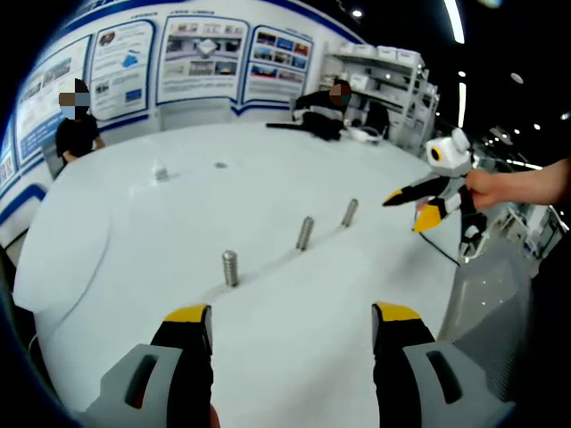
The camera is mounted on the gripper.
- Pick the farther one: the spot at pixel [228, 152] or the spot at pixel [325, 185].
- The spot at pixel [228, 152].
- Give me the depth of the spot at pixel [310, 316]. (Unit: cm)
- 20.2cm.
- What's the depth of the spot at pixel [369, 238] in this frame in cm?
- 33.5cm.
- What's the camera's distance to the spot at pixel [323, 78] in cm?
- 232.4cm.
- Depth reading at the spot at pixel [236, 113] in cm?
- 198.0cm.
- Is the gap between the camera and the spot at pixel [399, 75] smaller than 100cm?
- No.
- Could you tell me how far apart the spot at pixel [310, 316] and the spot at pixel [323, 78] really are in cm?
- 317.2cm.
